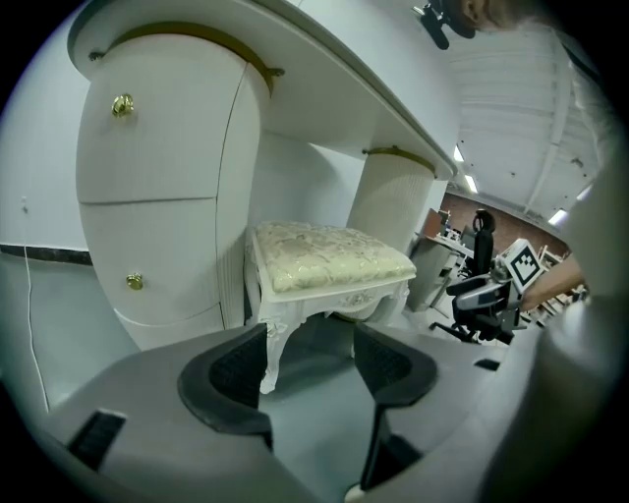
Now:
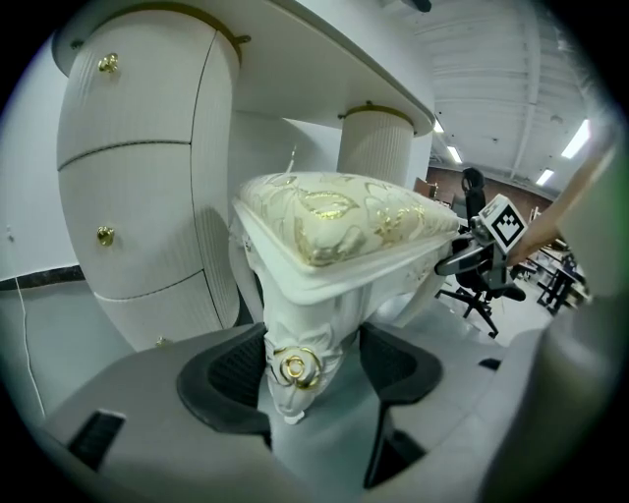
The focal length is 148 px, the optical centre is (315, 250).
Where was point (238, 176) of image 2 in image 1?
[257, 198]
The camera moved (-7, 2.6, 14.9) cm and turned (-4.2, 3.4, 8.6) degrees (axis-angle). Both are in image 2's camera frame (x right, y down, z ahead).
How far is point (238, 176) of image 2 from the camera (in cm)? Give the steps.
Same point in image 1: (257, 198)
Lens distortion: too large to triangulate
Depth ≈ 49.6 cm
